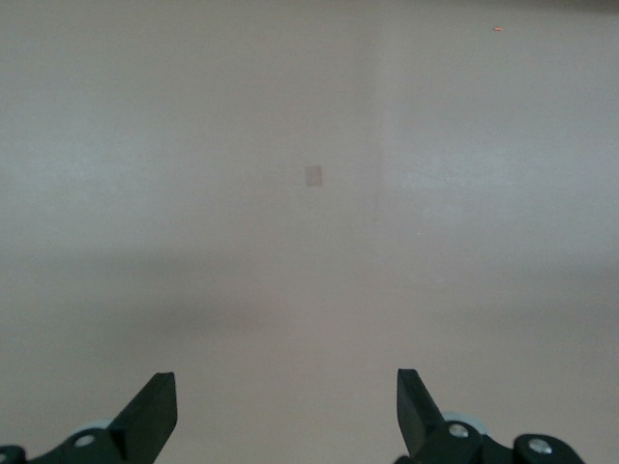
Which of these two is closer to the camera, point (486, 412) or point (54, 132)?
point (54, 132)

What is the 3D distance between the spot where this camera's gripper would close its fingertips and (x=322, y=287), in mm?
401

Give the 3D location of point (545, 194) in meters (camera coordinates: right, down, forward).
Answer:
(0.347, -0.062, 0.555)

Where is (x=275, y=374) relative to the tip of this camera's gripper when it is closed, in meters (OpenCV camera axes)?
(-0.047, 0.151, 0.411)

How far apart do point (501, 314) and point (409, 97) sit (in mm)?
356

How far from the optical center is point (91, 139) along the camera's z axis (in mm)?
540

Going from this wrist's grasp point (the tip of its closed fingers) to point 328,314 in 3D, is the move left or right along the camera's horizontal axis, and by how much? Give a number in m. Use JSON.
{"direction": "right", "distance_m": 0.034}

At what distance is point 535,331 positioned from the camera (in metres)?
0.573

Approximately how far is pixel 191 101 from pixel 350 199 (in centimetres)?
27.1

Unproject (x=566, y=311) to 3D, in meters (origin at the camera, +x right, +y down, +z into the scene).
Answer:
(0.390, 0.116, 0.571)

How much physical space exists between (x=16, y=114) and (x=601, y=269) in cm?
89.4

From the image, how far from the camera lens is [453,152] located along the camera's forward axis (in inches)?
21.58

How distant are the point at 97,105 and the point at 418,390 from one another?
586mm

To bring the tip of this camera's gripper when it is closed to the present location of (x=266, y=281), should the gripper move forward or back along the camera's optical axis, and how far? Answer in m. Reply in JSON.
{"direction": "forward", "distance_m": 0.398}

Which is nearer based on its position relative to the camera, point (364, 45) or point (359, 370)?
point (364, 45)

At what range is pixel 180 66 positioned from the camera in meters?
0.532

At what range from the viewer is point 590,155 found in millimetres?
551

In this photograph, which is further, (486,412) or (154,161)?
(486,412)

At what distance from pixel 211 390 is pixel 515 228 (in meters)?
0.523

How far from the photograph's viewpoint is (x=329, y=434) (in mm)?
584

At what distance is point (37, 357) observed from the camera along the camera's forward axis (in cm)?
56.6

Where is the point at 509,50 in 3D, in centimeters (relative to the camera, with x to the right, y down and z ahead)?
(28.4, -26.8, 53.6)

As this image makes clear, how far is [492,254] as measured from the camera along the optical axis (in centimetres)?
56.2

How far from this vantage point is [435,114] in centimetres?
54.3

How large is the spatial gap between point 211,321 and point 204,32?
0.421 m
